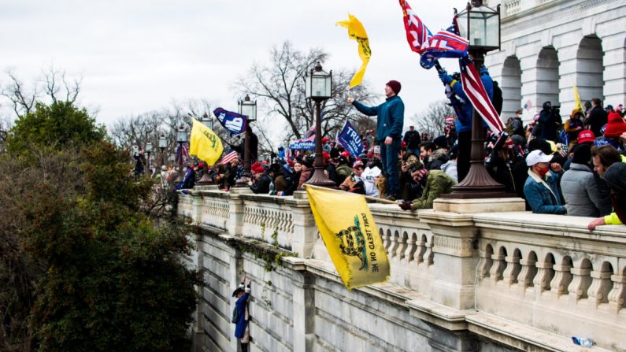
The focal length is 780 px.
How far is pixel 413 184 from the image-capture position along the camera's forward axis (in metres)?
11.3

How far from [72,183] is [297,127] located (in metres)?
24.7

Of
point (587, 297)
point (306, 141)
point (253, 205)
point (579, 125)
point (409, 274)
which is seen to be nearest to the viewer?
point (587, 297)

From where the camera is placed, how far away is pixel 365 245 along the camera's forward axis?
9.09 m

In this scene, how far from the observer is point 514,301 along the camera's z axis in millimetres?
7535

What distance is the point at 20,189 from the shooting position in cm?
2802

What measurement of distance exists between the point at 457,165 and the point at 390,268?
2078 millimetres

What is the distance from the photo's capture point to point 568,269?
6.86 m

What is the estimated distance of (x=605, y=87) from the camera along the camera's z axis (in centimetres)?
2412

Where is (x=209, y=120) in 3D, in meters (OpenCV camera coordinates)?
(-3.39, -1.81, 25.75)

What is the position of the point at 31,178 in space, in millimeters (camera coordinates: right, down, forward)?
(-10510, 88, 29203)

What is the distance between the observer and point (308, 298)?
13.7 metres

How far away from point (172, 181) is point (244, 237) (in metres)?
14.3

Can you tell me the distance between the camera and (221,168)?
26688 mm

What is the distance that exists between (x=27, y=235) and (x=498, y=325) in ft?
57.1

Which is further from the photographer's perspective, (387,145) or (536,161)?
(387,145)

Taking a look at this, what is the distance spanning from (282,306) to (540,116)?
7.05m

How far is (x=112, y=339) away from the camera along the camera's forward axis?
22.0 metres

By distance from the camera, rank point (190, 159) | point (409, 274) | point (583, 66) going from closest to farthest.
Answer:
point (409, 274) → point (583, 66) → point (190, 159)

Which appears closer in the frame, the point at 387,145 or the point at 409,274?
the point at 409,274

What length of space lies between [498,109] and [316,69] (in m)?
4.97

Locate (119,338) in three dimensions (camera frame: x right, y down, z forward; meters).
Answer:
(-5.47, 4.58, 22.11)

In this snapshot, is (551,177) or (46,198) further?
(46,198)
